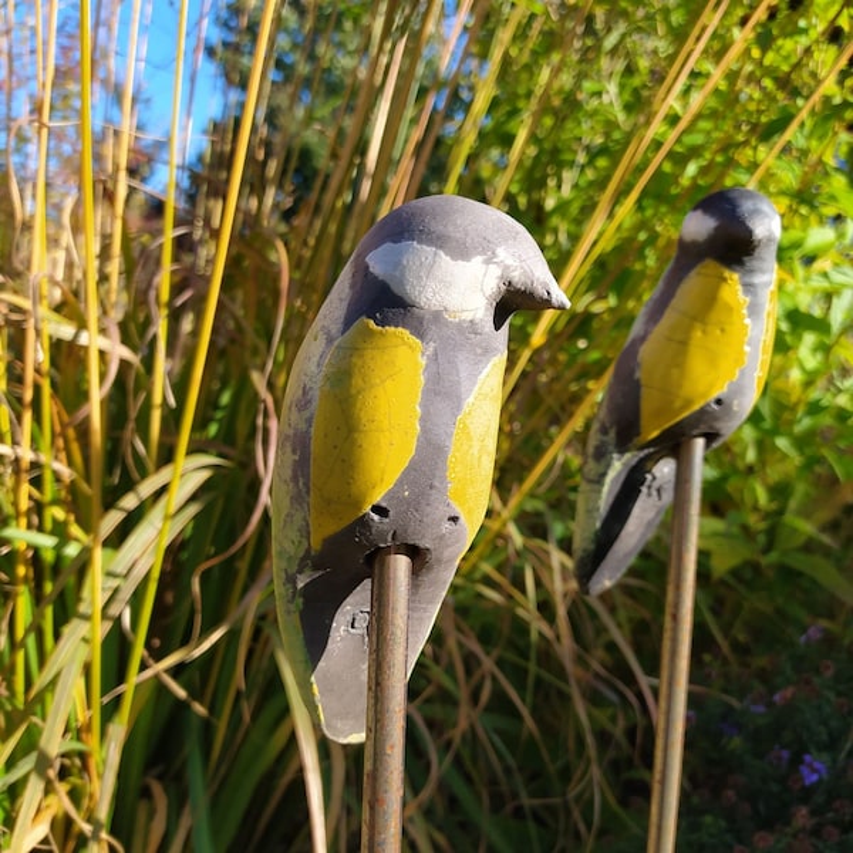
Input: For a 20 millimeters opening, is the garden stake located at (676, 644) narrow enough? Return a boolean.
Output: true
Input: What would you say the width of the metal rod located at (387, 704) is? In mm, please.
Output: About 9 millimeters, judging by the image.
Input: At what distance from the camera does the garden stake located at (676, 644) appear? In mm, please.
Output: About 451 millimeters.
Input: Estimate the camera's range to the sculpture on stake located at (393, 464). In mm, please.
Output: The depth is 328 millimeters.
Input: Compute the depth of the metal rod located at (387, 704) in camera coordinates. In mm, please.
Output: Close to 331 millimeters.
